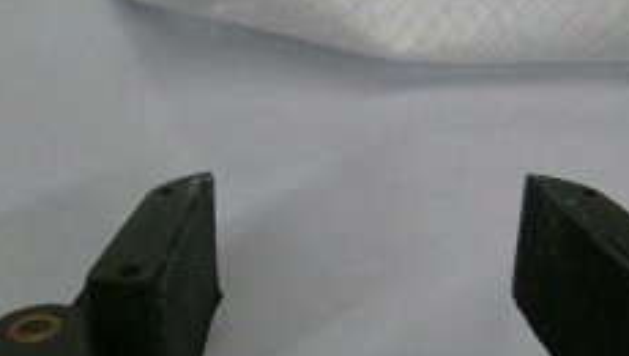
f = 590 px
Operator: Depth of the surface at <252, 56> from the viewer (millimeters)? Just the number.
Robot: 147
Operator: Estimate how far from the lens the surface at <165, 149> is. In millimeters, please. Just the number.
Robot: 131
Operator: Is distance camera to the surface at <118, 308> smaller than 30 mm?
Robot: no
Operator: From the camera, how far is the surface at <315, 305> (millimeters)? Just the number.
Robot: 125
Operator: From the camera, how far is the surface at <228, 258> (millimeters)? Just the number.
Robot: 125
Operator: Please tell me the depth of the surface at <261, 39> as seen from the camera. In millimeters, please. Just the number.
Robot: 149
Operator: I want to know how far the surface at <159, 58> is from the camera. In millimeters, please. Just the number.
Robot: 140
